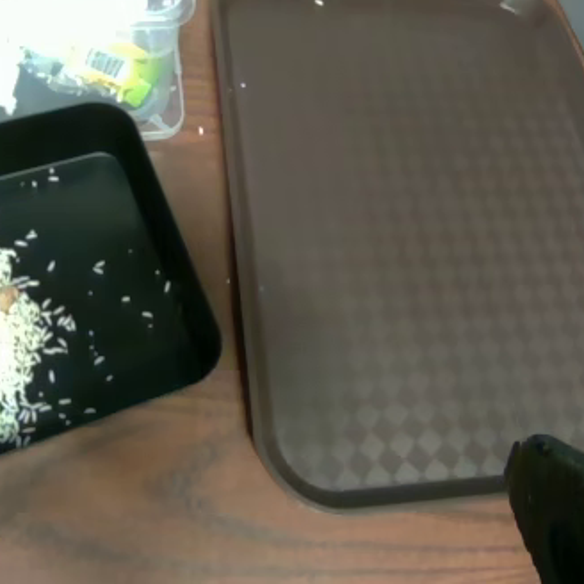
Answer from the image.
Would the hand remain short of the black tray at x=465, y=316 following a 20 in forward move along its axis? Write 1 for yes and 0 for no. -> 0
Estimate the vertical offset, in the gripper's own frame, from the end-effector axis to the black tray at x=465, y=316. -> 0.121 m down
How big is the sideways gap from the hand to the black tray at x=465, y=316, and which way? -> 0.149 m right
